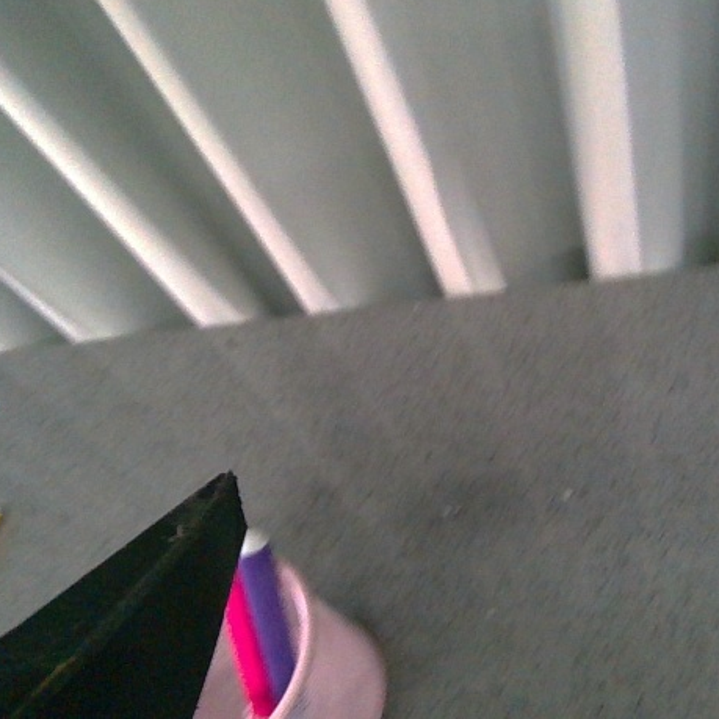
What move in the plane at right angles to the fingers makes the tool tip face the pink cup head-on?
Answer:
It needs 2.0 inches left and 8.3 inches down.
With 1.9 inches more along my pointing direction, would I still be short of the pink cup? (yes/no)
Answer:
Yes.
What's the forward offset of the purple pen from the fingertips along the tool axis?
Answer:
4.5 inches more.
